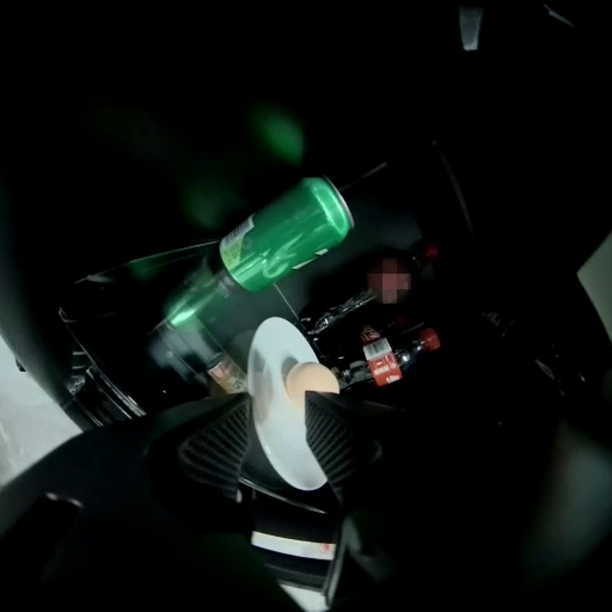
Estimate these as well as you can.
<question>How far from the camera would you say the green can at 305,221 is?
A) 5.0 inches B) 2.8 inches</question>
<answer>A</answer>
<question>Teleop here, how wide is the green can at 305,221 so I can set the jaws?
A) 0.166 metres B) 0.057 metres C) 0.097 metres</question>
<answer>B</answer>
